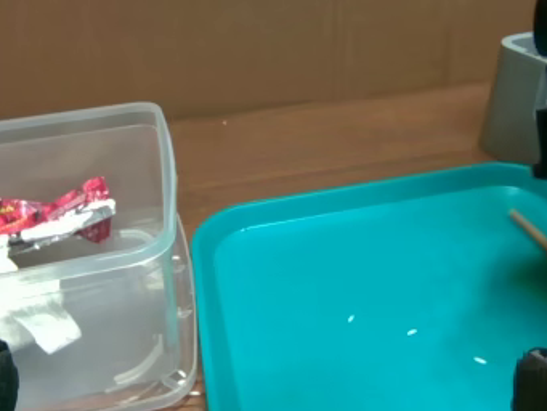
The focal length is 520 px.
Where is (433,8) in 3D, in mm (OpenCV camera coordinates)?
(184, -226, 590)

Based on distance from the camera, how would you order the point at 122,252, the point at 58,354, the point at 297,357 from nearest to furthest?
the point at 122,252 < the point at 58,354 < the point at 297,357

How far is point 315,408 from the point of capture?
0.28 m

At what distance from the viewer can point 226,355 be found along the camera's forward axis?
0.31 meters

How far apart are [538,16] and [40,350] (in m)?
0.28

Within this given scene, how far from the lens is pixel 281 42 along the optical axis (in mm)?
582

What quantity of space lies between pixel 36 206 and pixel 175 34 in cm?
26.8

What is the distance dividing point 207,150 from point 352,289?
25.3 centimetres

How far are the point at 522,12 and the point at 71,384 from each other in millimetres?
615

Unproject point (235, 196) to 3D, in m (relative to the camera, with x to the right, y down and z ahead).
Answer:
(-0.034, -0.008, 0.463)

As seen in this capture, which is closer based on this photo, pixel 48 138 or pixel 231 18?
pixel 48 138

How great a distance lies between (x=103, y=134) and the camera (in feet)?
1.23

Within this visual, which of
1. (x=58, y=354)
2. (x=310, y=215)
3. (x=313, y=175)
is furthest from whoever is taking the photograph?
(x=313, y=175)

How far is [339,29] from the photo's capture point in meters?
0.58

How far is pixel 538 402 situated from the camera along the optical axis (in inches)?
3.51

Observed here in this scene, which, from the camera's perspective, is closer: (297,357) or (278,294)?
(297,357)

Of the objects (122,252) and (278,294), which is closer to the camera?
(122,252)

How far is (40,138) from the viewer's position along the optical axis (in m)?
0.37

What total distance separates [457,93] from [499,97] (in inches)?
5.88

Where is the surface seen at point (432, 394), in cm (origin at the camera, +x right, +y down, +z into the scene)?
(8.4, 10.0, 28.1)

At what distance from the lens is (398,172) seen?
481 millimetres

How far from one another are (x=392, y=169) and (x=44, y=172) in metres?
0.30

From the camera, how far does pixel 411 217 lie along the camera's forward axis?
414 millimetres
